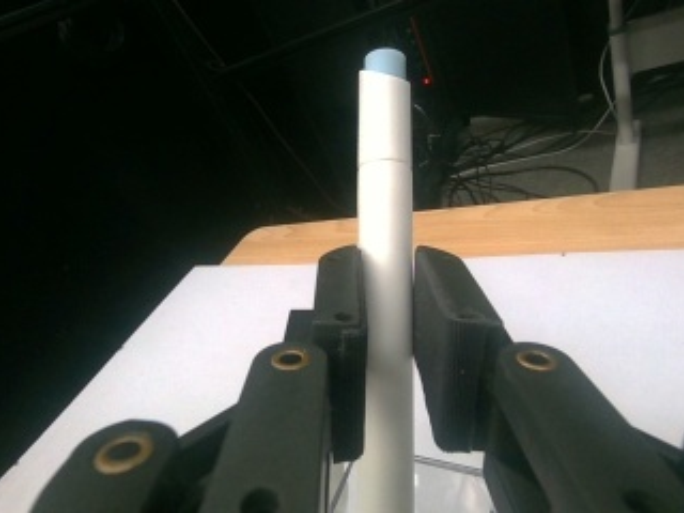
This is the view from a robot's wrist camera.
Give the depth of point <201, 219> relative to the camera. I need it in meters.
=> It's 1.168 meters away.
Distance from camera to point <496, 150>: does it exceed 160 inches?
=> No
